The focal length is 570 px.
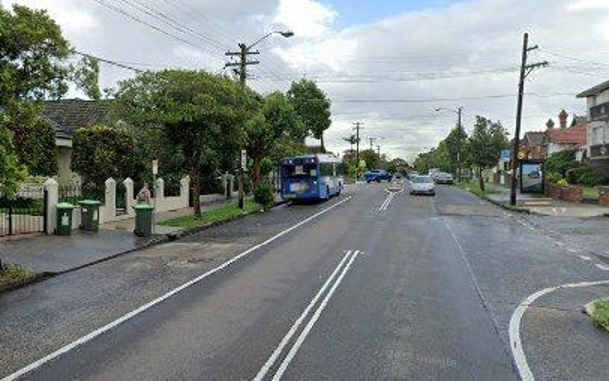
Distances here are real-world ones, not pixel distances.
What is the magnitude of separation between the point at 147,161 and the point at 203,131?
6.98 metres

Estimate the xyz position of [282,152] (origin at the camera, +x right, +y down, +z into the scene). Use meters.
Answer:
(-1.67, -2.82, 41.73)

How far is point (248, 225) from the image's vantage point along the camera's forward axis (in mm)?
22844

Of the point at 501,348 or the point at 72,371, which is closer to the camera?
the point at 72,371

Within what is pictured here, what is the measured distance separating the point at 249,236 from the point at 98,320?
1085cm

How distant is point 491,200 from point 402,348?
34.7 meters

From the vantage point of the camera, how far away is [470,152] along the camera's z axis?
66.8 m

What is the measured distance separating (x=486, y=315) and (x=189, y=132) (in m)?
14.8

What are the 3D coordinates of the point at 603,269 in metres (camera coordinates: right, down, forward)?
(7.01, 1.85, 14.38)

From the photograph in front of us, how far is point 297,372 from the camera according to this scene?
658cm

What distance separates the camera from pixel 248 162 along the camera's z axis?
124 ft

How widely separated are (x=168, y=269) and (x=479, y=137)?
5794 centimetres

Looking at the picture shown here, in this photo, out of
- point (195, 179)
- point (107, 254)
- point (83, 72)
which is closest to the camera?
point (83, 72)

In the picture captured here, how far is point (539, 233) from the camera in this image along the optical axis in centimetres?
2185

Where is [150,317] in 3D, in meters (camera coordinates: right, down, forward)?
(-2.41, 1.99, 8.69)

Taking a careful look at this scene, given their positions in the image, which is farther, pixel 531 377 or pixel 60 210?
pixel 60 210

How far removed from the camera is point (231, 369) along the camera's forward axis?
6584 millimetres

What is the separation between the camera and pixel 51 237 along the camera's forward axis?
16298 mm

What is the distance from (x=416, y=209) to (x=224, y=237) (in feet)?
50.7

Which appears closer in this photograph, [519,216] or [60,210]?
[60,210]

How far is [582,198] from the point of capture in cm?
3639

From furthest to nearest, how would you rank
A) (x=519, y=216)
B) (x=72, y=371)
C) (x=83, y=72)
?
(x=519, y=216) → (x=83, y=72) → (x=72, y=371)

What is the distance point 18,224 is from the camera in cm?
1677
